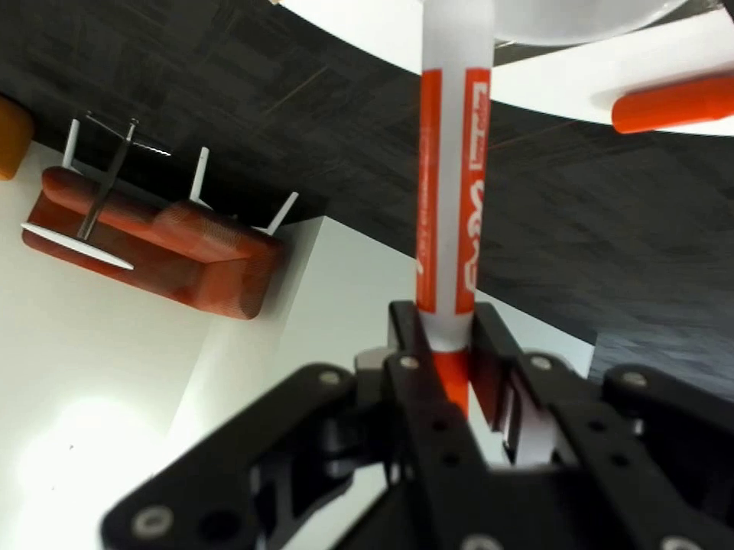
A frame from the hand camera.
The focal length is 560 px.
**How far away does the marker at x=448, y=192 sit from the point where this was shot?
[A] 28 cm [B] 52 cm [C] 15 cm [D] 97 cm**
[C] 15 cm

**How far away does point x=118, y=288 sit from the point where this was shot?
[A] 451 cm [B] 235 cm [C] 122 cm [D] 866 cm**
[A] 451 cm

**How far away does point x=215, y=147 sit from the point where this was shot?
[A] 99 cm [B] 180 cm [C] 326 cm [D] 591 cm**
[C] 326 cm

